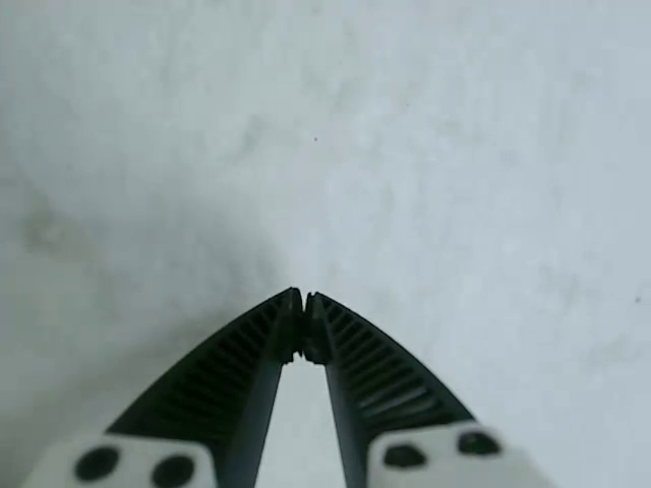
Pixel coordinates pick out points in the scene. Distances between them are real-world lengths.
range the point at (78,460) to the point at (214,376) ... 1.2 inches
camera depth of the point at (479,102) ... 6.8 inches
additional distance the point at (466,277) beyond the point at (74,168) ... 1.7 inches
sensor-to-point at (397,180) distance ... 6.3 inches
the point at (214,376) camera depth ... 3.9 inches
